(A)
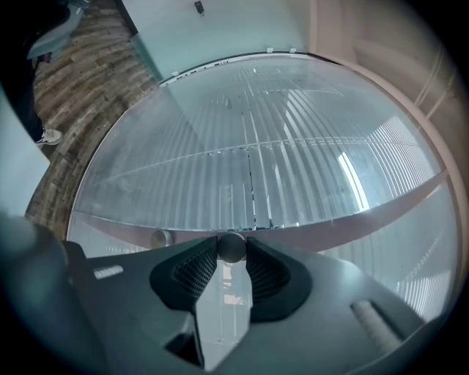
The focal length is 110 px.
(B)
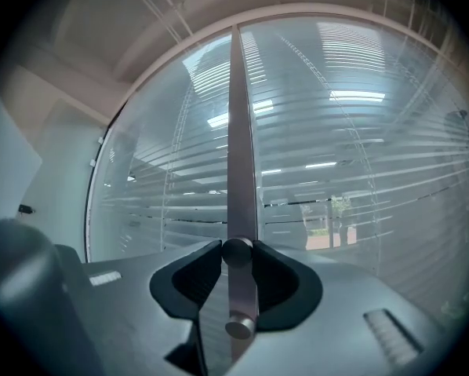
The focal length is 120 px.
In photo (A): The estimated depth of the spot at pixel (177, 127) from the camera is 298 millimetres.
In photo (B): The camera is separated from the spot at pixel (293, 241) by 118 millimetres.
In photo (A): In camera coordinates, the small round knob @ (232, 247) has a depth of 109 millimetres.
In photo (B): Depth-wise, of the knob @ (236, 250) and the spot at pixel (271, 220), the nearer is the knob @ (236, 250).
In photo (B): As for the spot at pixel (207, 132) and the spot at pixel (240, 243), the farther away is the spot at pixel (207, 132).
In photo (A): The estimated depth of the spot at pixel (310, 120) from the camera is 213 millimetres.
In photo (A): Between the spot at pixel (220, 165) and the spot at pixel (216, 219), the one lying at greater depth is the spot at pixel (220, 165).
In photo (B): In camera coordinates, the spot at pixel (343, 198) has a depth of 103 millimetres.
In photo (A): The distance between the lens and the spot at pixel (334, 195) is 132 millimetres.
